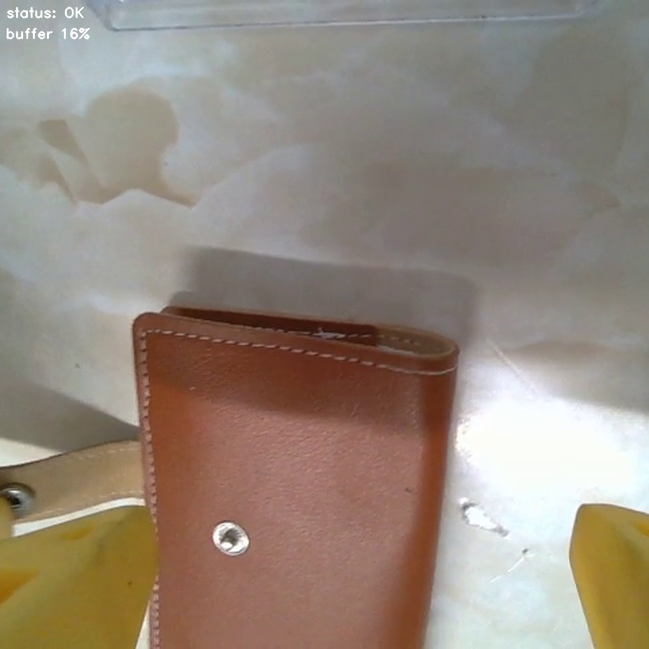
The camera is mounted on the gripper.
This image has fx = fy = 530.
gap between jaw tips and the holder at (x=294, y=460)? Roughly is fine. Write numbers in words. Three centimetres.
